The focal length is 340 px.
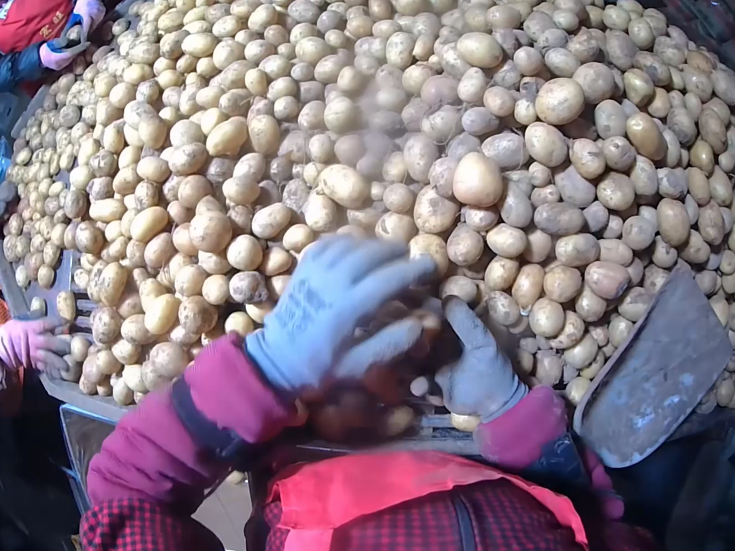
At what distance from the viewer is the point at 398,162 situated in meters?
0.375

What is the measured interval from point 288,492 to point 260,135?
1.249 ft

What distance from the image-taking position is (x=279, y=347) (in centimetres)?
25.4

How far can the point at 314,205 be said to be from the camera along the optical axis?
39.0 cm

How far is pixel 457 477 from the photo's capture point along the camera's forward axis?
17.8 centimetres

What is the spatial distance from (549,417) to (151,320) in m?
0.454

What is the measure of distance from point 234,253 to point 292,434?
0.234 meters

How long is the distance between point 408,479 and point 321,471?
0.244ft

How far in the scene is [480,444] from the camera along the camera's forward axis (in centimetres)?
31.9

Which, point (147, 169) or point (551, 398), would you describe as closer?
point (551, 398)

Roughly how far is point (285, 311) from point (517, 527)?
230mm

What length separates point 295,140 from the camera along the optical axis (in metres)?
0.400

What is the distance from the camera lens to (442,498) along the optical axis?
0.631 ft

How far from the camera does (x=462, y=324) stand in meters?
0.304

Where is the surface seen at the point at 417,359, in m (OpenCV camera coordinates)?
(0.050, 0.084, 0.335)

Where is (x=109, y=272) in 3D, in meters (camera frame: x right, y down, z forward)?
(-0.326, -0.011, 0.343)

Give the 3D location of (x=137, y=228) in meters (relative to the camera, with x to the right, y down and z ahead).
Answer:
(-0.278, -0.063, 0.344)

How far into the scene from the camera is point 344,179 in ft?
1.217

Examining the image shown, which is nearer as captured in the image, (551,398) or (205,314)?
(551,398)

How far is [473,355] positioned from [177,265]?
355mm
